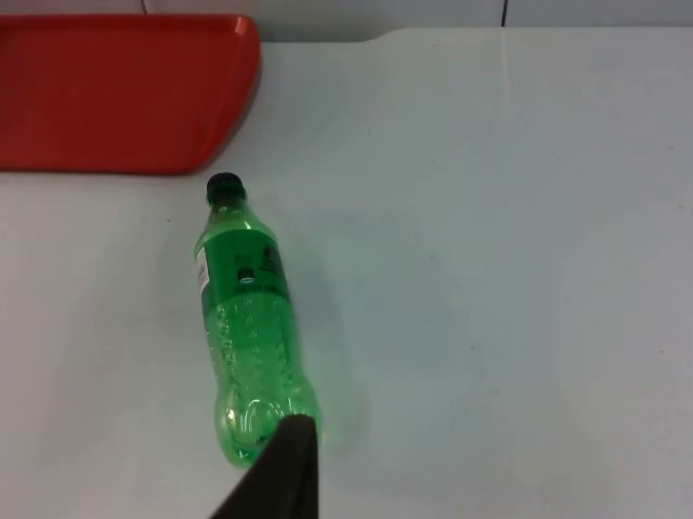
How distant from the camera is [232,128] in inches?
24.99

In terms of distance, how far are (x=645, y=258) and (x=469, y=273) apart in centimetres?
13.3

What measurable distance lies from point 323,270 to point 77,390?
19.5 cm

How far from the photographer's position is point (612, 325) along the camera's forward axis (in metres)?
0.467

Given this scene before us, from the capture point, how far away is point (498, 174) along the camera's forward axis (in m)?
0.575

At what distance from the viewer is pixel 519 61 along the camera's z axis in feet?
2.243

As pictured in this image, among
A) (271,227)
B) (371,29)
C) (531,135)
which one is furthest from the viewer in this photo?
(371,29)

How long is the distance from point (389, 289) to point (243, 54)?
0.348 m

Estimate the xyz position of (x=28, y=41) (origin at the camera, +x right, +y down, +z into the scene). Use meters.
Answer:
(-0.356, -0.267, 0.748)

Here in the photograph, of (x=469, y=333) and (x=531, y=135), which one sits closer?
(x=469, y=333)

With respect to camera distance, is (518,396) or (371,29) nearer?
(518,396)

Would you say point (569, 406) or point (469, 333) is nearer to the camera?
point (569, 406)

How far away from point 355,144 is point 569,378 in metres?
0.291

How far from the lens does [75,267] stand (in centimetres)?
53.0

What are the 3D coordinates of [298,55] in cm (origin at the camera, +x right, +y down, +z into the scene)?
(-5.0, -24.0, 71.2)

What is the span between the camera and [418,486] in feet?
1.315

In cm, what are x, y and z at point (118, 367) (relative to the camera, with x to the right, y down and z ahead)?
(-15.9, 6.3, 46.7)

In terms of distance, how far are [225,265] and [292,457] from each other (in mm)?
353

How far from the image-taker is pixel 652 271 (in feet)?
1.630

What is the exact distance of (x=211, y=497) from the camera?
40.3 cm

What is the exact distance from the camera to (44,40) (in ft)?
2.454

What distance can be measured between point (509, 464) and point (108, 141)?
46.2 cm

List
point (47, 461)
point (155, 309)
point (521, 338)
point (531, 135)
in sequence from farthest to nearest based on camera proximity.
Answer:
point (531, 135) > point (155, 309) > point (521, 338) > point (47, 461)
